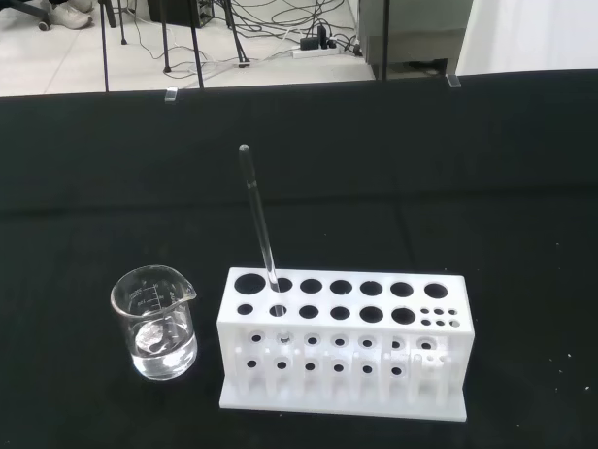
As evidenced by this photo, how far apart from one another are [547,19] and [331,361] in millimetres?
1227

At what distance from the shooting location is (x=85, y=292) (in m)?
0.686

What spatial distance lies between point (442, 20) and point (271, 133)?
66.47 inches

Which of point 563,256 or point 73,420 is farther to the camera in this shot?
point 563,256

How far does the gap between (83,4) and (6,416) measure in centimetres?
287.5

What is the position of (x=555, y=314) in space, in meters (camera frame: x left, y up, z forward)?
(-0.277, -0.097, 0.645)

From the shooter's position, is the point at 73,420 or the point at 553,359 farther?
the point at 553,359

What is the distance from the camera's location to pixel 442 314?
533mm

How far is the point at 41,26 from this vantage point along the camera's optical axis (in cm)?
299.0

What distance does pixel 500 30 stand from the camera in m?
1.669

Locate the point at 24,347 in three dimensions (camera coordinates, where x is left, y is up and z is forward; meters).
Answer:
(0.287, -0.129, 0.627)

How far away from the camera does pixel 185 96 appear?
103.3 centimetres

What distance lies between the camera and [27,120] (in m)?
0.979

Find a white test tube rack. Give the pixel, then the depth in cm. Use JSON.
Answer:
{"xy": [343, 343], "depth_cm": 55.1}

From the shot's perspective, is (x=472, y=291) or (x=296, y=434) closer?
(x=296, y=434)

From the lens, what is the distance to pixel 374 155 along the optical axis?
88.3cm

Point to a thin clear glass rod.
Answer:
(257, 223)

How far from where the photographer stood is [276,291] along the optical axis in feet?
1.833

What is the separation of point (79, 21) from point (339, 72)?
53.41 inches

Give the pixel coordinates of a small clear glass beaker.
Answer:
[156, 323]
